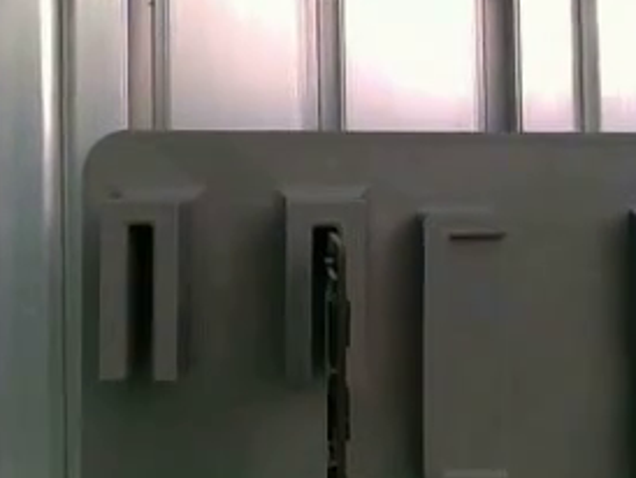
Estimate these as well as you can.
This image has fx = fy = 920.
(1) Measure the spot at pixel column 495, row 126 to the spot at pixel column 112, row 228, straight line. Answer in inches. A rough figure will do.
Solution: Estimated: 4 inches.
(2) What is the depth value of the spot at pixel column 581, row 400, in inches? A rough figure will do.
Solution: Maybe 8 inches.
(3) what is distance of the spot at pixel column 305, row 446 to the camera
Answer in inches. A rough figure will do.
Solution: Approximately 8 inches.
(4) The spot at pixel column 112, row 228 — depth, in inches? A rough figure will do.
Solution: It's roughly 7 inches from the lens.
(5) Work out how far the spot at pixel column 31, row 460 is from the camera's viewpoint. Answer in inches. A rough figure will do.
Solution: Maybe 8 inches.
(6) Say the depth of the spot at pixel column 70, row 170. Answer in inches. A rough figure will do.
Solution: Approximately 8 inches.
